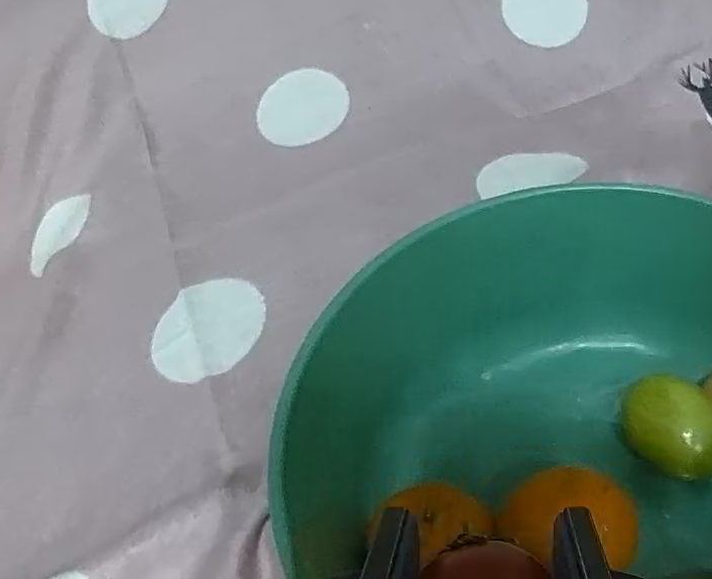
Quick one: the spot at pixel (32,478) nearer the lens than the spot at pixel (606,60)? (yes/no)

yes

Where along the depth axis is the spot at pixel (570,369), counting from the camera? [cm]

24.5 cm

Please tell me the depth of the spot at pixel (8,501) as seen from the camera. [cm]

26.8 cm

